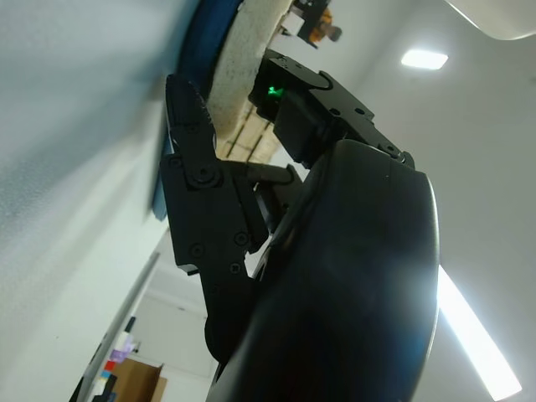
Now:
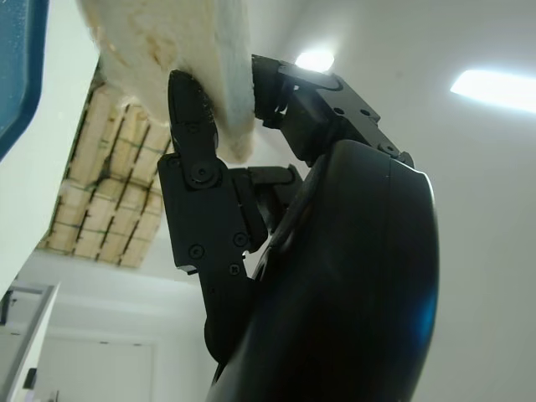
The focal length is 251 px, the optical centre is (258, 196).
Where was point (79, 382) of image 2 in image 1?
[157, 338]
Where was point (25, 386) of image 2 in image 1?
[125, 330]
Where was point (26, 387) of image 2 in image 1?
[126, 330]
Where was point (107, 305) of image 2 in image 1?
[188, 278]
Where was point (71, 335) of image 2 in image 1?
[158, 297]
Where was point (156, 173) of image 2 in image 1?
hidden
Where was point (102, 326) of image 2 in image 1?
[182, 295]
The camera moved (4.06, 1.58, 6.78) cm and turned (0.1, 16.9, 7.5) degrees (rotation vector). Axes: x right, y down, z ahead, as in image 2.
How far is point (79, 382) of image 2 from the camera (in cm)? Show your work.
Match in image 1: (157, 338)
Lens distortion: too large to triangulate
Estimated depth: about 303.3 cm
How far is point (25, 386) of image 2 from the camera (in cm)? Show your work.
Match in image 1: (125, 330)
Lens distortion: too large to triangulate
Estimated depth: about 108.1 cm
